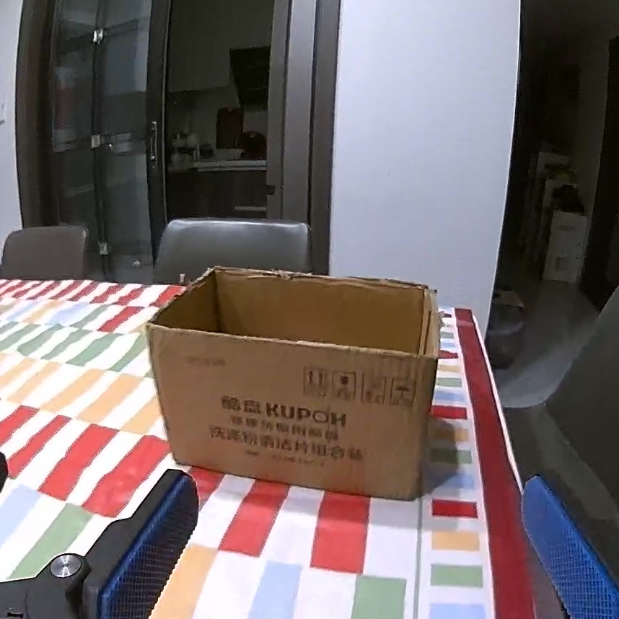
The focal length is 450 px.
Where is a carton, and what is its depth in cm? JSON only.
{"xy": [291, 378], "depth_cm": 32.4}
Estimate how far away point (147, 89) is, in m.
1.42
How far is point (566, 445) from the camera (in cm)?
81.1
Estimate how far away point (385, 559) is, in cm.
31.7
